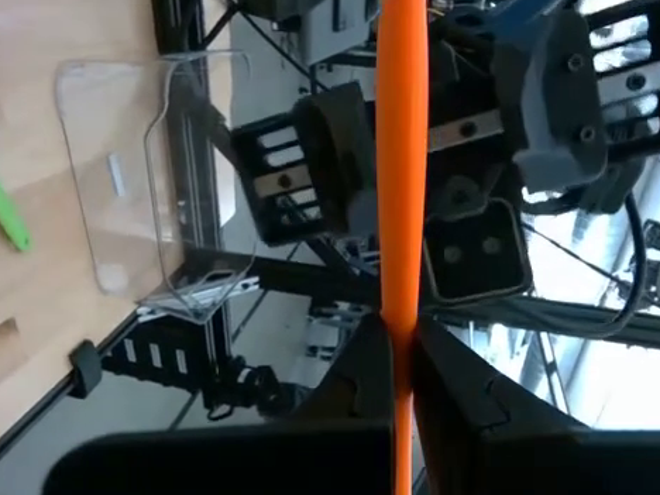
<question>How far from the camera would you say point column 461, row 195 is, in centimetres? A rough figure will do. Return JSON.</question>
<answer>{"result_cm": 19}</answer>
<question>How far from the camera would you say point column 90, row 327 is, in centimetres? A rough figure will do. Return JSON.</question>
<answer>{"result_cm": 47}</answer>
<question>How far from the camera would you say point column 294, row 340 is, in centimetres? A rough figure will do. Return JSON.</question>
<answer>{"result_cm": 464}</answer>
<question>How far from the camera would you say point column 123, row 224 is, in centimetres? A rough figure will do. Return JSON.</question>
<answer>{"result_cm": 49}</answer>
<question>How far from the camera would you say point column 463, row 442 is, in centimetres? A rough figure will do. Return JSON.</question>
<answer>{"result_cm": 6}</answer>
<question>How far from the camera would you say point column 545, row 374 is, in centimetres? A rough figure will do. Return JSON.</question>
<answer>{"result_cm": 382}</answer>
